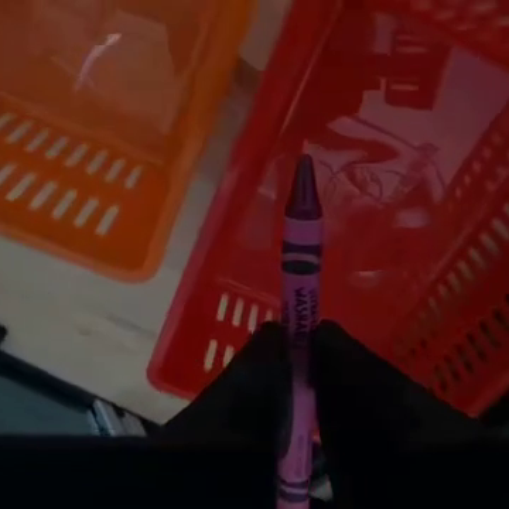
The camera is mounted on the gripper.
The gripper should point straight at the red basket located at (498, 126). How far must it move in each in-plane direction in m? Reply in plain English. Go 0.074 metres right and 0.042 metres up.
How far ahead of the fingertips is the red basket located at (498, 126), measured along the gripper's pointing direction in m? Reply in plain English. 0.071 metres from the fingertips.
To aim at the purple crayon, must I shift up or down in what my camera sees? Reply in plain English. Nudge it up.
